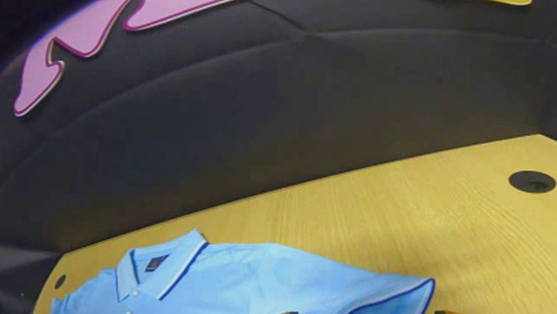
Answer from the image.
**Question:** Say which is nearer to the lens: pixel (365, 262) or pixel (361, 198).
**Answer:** Pixel (365, 262) is nearer.

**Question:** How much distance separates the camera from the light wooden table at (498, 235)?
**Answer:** About 13.9 cm.

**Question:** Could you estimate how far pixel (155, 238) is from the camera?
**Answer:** Around 38.6 cm.

